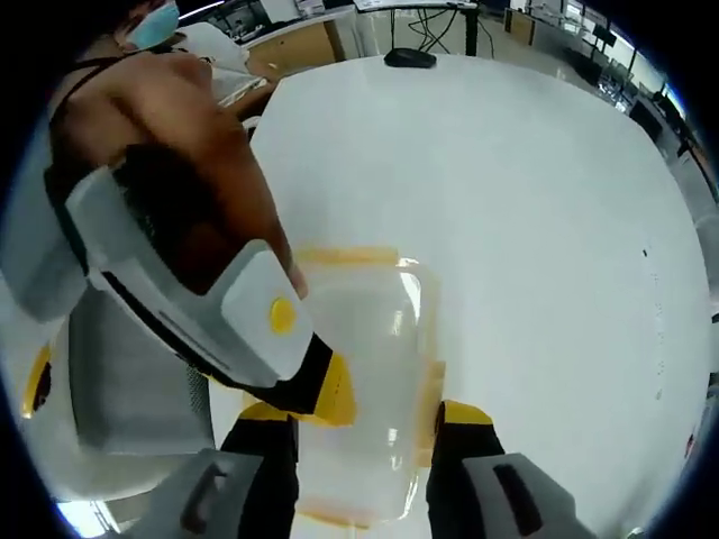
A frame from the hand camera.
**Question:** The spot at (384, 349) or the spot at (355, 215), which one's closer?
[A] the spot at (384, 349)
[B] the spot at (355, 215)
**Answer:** A

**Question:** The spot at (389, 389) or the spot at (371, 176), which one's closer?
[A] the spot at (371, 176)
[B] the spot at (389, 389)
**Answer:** B

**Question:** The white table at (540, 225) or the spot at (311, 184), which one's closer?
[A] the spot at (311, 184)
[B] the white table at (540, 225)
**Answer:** B

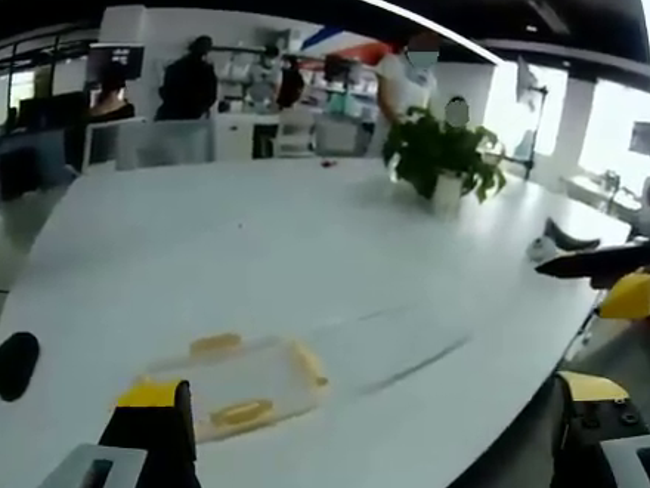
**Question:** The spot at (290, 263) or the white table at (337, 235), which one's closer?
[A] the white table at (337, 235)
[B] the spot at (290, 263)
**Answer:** B

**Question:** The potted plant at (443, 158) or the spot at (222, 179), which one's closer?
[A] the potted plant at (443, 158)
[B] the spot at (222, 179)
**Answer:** A

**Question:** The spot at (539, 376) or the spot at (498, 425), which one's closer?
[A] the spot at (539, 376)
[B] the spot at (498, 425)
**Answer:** B

